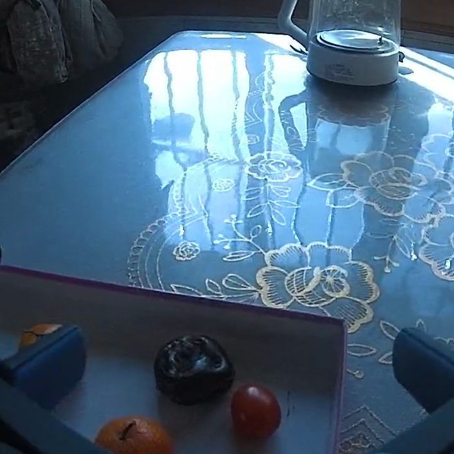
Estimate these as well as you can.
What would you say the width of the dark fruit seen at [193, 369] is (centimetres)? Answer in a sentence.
To grasp the dark fruit seen at [193, 369], the gripper must open about 4.3 cm.
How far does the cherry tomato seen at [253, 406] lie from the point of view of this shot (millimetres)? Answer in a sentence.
The cherry tomato seen at [253, 406] is at a depth of 231 mm.
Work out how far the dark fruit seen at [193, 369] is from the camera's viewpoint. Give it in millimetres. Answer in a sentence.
Measured from the camera, the dark fruit seen at [193, 369] is 248 mm away.
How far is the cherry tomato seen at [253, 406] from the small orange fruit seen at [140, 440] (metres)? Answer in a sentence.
The cherry tomato seen at [253, 406] and the small orange fruit seen at [140, 440] sit about 0.061 m from each other.
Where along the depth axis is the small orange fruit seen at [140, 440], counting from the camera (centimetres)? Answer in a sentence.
The small orange fruit seen at [140, 440] has a depth from the camera of 20.3 cm.
